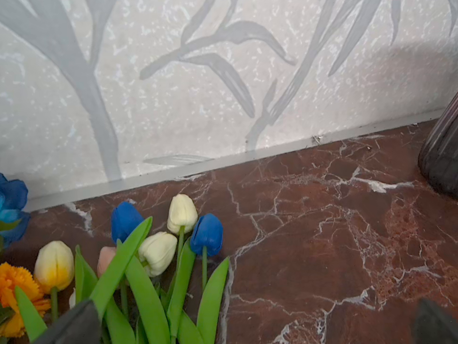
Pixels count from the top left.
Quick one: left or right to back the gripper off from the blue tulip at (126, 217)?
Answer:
right
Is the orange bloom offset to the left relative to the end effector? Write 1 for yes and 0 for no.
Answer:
1
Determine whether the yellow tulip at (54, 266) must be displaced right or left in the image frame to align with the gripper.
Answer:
right
